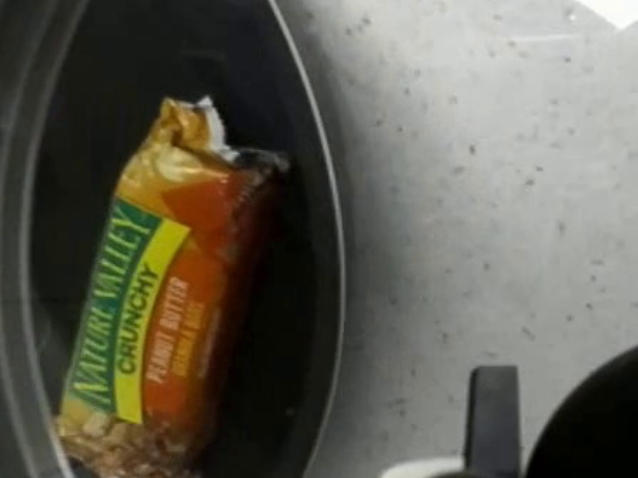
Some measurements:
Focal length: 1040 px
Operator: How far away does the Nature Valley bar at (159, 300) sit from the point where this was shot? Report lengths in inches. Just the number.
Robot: 12.1
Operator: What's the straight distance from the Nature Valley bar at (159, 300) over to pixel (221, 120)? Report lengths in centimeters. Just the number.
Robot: 5.4
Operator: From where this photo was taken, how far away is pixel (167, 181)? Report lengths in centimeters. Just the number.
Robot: 29.7
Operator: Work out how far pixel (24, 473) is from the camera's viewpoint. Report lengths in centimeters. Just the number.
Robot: 23.4
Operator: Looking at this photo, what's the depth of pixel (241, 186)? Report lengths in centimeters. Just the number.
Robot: 29.3
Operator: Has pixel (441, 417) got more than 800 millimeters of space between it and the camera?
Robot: No
